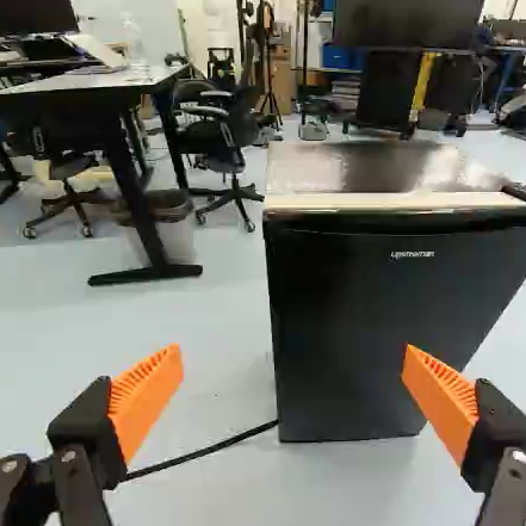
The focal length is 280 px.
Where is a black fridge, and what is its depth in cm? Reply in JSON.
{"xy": [398, 242], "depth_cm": 43.8}
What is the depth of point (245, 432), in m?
0.933
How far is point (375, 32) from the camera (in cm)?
281.8
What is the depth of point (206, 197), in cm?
232.4
